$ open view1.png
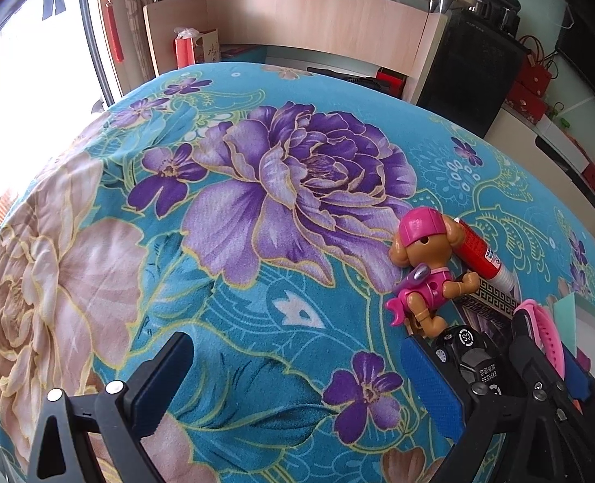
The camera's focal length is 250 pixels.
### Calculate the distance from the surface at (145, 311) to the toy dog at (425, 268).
159 millimeters

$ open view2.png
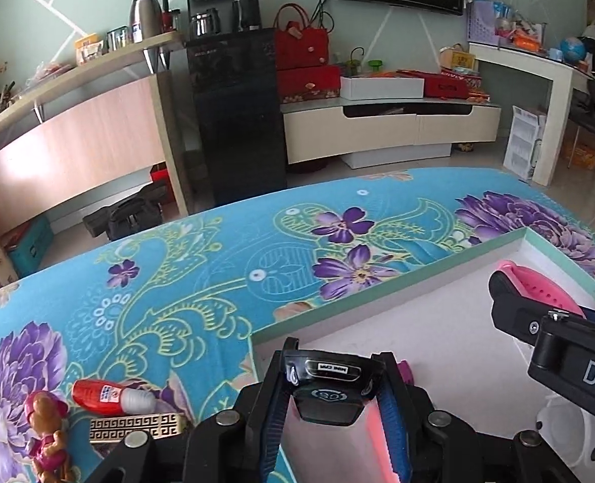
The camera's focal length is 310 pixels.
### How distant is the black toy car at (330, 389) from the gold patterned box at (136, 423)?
162 millimeters

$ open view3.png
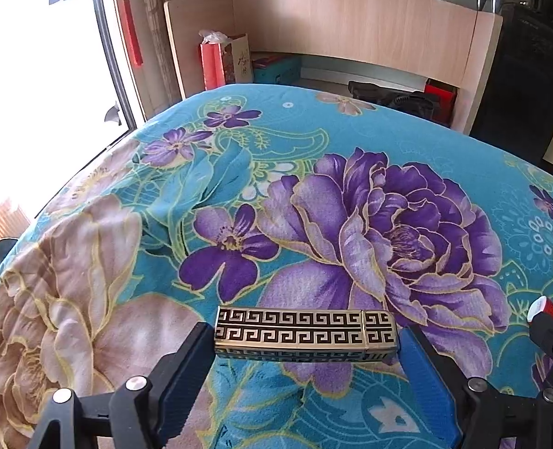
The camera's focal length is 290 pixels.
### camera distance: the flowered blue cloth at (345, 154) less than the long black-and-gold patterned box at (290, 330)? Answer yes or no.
no

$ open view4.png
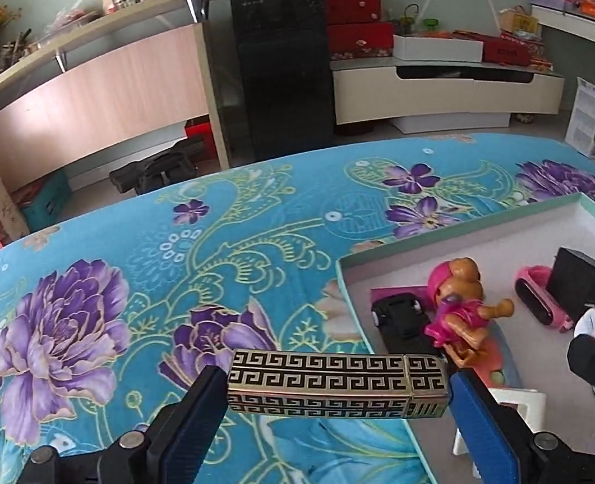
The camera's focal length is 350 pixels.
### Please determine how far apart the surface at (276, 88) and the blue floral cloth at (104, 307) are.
1081 millimeters

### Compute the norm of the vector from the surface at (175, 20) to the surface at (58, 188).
951 millimeters

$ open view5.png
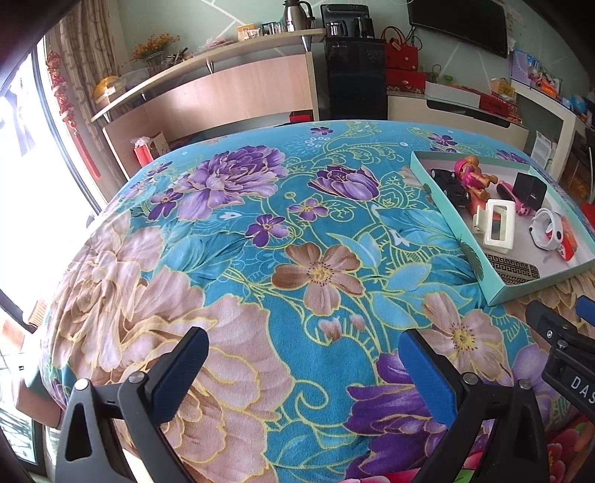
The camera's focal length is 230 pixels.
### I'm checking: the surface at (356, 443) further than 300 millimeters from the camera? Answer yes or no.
no

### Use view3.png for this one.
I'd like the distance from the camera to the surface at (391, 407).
114 millimeters

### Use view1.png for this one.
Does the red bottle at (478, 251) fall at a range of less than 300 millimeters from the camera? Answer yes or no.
yes

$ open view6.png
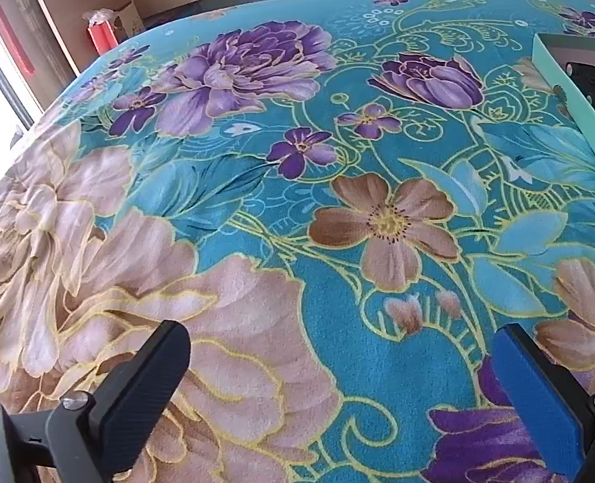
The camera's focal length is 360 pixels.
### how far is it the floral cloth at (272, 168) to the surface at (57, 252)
178 millimeters

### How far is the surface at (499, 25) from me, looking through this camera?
286 millimeters

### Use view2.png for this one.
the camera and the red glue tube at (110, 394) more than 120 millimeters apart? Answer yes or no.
yes

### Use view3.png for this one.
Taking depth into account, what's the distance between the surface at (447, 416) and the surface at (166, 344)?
148 millimeters

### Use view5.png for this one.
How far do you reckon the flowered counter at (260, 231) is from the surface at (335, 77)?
1216 millimeters

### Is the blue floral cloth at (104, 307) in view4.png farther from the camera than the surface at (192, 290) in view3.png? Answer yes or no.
yes

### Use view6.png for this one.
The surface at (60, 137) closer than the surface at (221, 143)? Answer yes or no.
no

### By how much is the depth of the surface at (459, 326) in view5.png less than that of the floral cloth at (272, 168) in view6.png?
79 millimeters

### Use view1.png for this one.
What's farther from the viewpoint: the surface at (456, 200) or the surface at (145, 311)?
the surface at (456, 200)

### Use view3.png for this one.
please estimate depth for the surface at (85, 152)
1384 millimeters

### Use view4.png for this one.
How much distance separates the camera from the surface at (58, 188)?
1397 millimeters

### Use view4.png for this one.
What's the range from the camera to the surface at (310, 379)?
106 millimeters

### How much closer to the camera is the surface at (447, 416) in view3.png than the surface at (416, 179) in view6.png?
144 millimeters

